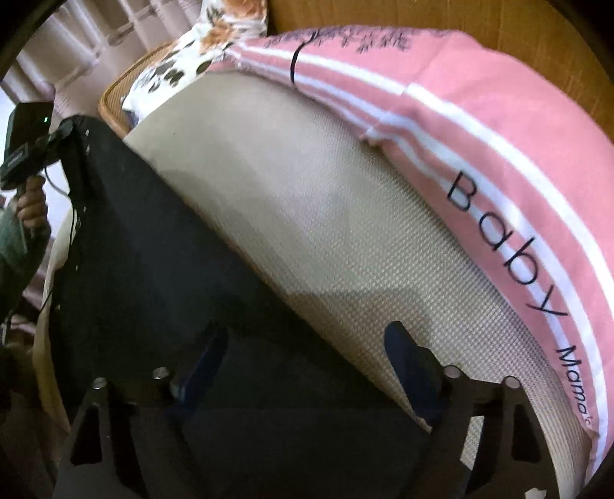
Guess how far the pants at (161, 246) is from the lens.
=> 17.5 cm
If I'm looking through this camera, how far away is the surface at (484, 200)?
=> 8.7 cm
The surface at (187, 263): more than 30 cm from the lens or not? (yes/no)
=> No
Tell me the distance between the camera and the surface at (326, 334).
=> 13.5 cm
